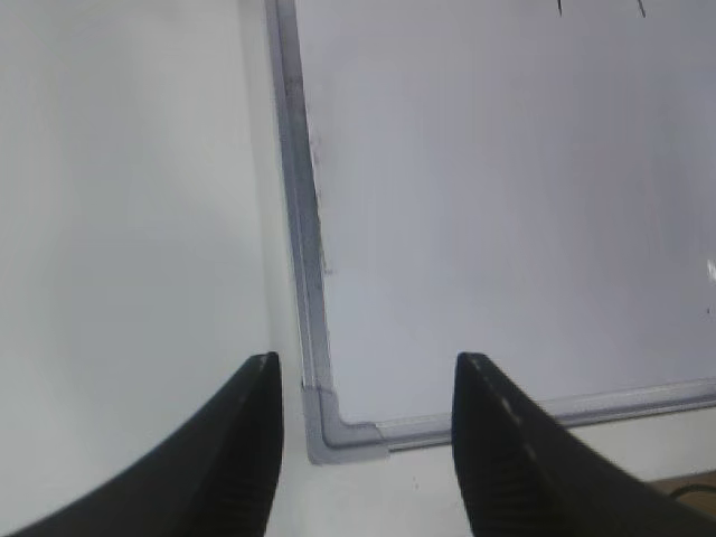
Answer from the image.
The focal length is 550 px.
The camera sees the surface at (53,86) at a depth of 0.300 meters.
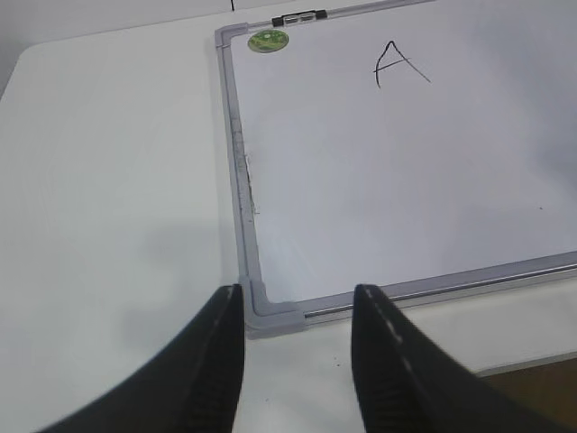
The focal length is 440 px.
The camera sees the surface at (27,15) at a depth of 0.592 meters.
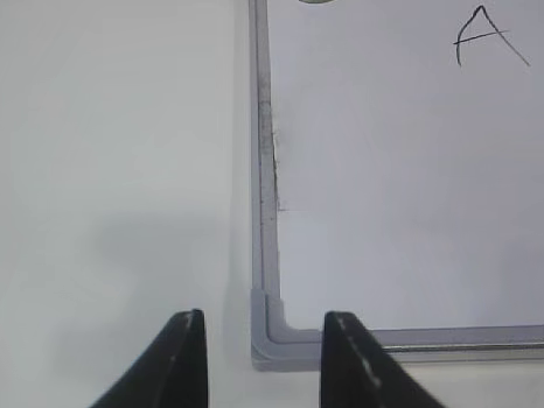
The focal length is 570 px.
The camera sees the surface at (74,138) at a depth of 0.455 meters.
